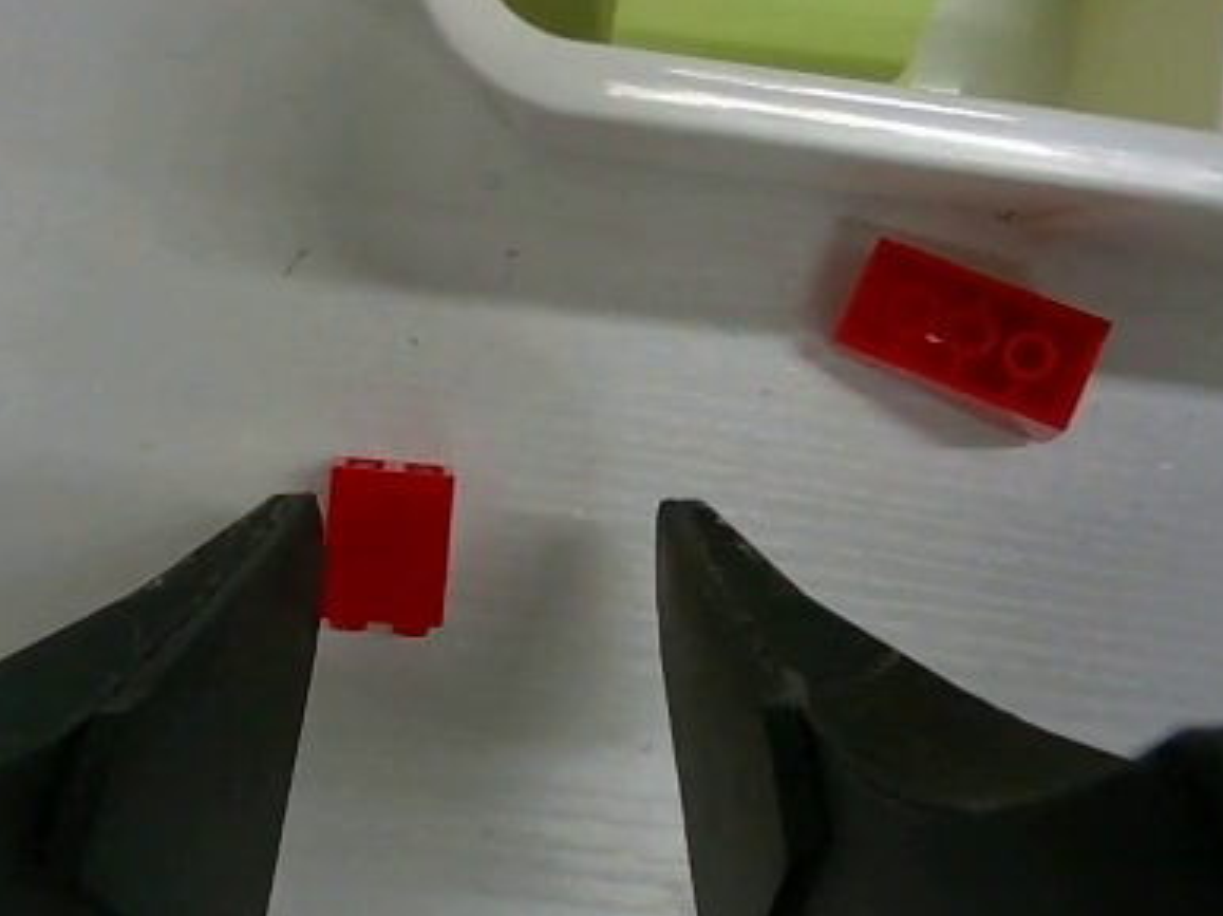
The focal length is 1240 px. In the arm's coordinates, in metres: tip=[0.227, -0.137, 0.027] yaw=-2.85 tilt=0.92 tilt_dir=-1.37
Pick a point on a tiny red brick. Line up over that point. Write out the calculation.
Tiny red brick: at (388, 508)
Spot straight below the gripper: (493, 508)
Offset right in the picture ≈ -0.013 m
Offset up in the picture ≈ 0.001 m
Picture right, in the arm's axes = (cos(yaw), sin(yaw)) = (cos(-2.85), sin(-2.85)) = (-0.958, -0.287)
Picture up, in the arm's axes = (-sin(yaw), cos(yaw)) = (0.287, -0.958)
Move = offset right × picture right + offset up × picture up = -0.013 × (-0.958, -0.287) + 0.001 × (0.287, -0.958) = (0.013, 0.003) m
Target = tip + move = (0.227, -0.137) + (0.013, 0.003) = (0.240, -0.134) m
Length of the move = √(0.013² + 0.003²) = 0.013 m
Lined up already (within 0.02 m)? 0.013 < 0.02, so yes
